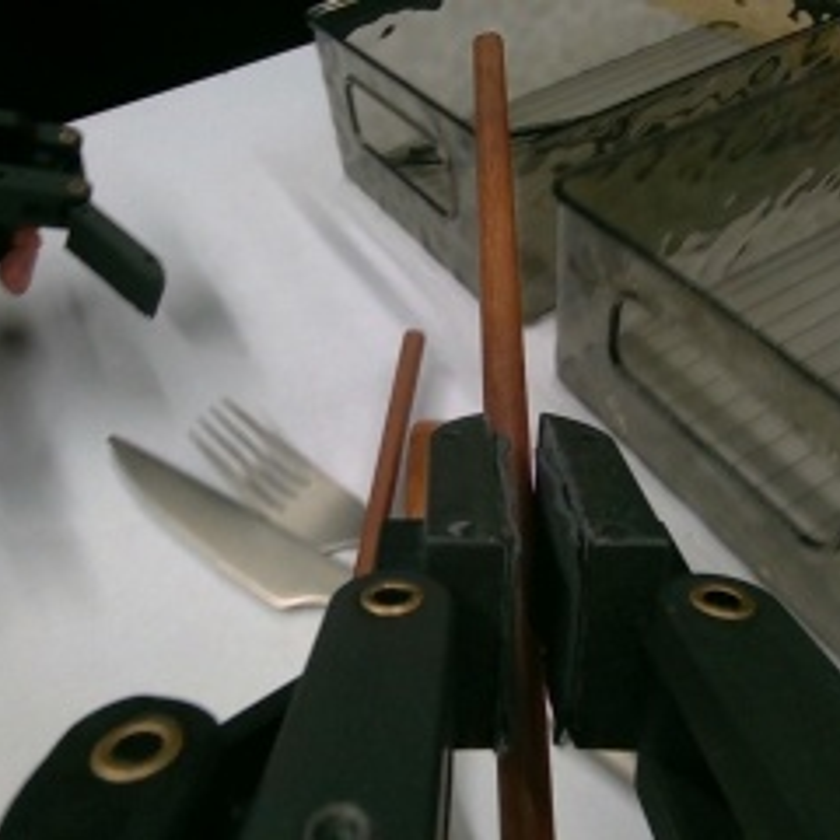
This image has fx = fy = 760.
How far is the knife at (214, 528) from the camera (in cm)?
22.9
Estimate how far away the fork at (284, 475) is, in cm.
26.1
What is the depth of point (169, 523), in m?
0.250
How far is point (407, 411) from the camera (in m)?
0.252
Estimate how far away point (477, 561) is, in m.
0.073
